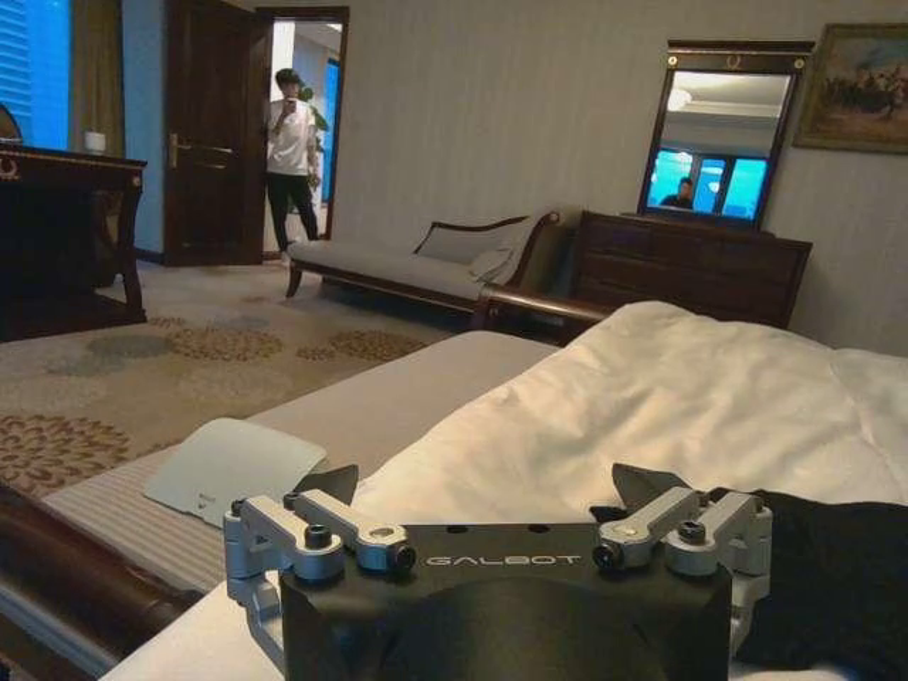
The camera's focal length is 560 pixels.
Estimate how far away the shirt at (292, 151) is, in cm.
440.7
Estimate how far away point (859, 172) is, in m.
3.00
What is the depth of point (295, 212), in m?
4.85
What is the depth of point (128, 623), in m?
0.36
